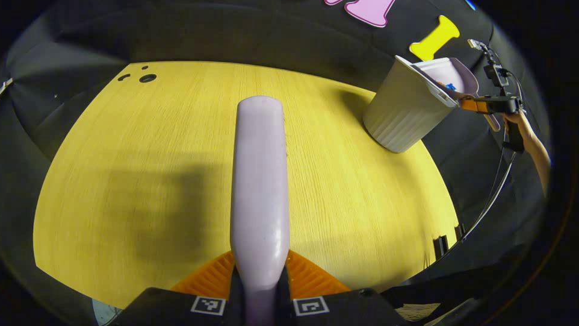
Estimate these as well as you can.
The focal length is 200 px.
### Can you tell how far the pale lilac plastic small broom at <260, 183> is from the camera?
A) 91.4cm
B) 45.9cm
C) 11.6cm
D) 23.1cm
C) 11.6cm

### If I drew a straight line from the yellow wood-grain desktop at <135, 183> to the point at <346, 84>, how long would it be?
A) 78.5cm
B) 36.8cm
A) 78.5cm

### How much distance separates the camera from the white ribbed plastic garbage bin at <407, 113>?
A) 42.1cm
B) 20.3cm
A) 42.1cm

### How far back from the lens is the yellow wood-grain desktop at <135, 183>?
A) 44.9cm
B) 13.2cm
C) 24.4cm
D) 7.2cm
C) 24.4cm

